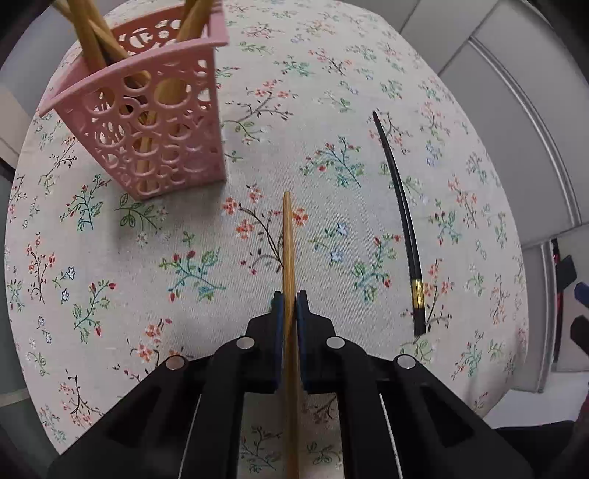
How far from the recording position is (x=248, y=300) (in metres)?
0.13

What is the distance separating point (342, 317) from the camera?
0.13 m

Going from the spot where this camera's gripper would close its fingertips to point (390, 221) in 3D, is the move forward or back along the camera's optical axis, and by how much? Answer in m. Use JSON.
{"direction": "forward", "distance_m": 0.024}

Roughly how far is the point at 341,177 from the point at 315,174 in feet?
0.07

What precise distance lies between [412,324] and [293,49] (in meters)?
0.30

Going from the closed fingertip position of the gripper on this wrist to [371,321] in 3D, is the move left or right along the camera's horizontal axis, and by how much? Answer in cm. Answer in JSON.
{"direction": "right", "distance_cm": 5.3}

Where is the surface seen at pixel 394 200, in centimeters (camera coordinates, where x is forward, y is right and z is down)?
(15.9, 8.0, -3.3)

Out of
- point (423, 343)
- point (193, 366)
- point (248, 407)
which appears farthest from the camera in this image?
point (423, 343)

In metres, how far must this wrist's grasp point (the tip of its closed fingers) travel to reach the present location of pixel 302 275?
0.02

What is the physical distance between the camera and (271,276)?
0.433 ft

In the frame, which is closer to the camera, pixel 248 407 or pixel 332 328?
pixel 332 328

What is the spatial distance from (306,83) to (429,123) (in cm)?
14.5

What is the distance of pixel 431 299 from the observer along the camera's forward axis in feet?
0.48

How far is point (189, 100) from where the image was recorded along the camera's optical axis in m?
0.07

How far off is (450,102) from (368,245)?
0.968ft

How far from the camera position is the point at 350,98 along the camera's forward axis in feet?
0.59

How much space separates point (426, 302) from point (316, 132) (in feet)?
0.51

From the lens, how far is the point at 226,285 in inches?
4.96

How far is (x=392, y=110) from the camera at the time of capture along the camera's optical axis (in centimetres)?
18.9

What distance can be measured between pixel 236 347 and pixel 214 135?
94 mm

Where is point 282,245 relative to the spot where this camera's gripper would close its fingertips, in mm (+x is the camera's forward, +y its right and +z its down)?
(7, -4, -33)

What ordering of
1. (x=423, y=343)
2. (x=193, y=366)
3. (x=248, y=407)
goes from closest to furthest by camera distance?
(x=193, y=366)
(x=248, y=407)
(x=423, y=343)

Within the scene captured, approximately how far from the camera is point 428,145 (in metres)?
0.18

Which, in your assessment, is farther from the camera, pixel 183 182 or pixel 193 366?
pixel 183 182

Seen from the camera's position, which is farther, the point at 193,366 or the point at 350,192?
the point at 350,192

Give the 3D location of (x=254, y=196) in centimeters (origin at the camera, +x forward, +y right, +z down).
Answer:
(14.2, -2.3, -3.0)

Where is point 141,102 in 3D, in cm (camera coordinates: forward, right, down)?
(6.1, -5.8, -5.4)
